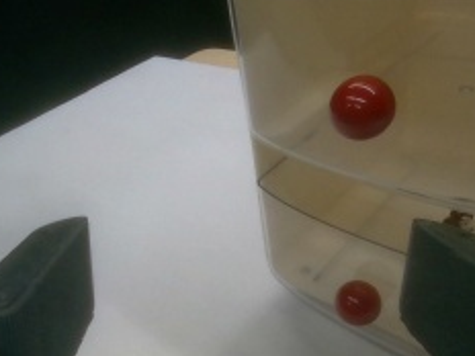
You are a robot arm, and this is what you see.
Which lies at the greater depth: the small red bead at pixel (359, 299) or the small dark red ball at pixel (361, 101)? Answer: small red bead
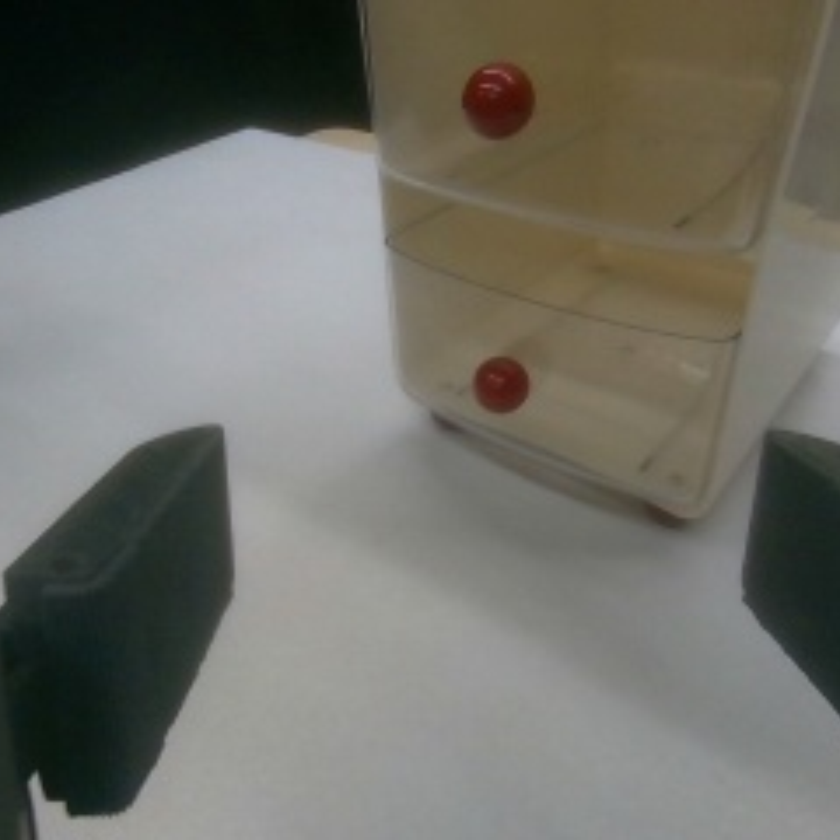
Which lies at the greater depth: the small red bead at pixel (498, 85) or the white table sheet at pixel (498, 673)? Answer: white table sheet
